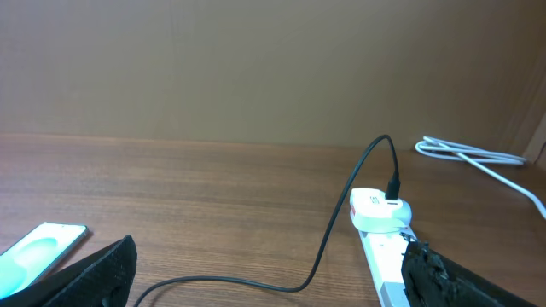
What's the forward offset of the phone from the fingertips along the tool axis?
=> roughly 158 millimetres
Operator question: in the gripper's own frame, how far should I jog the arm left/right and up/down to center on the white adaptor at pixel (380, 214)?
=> right 130 millimetres, then down 133 millimetres
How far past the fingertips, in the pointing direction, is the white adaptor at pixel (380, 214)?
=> roughly 198 millimetres
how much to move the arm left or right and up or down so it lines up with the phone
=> left 271 millimetres, then down 167 millimetres
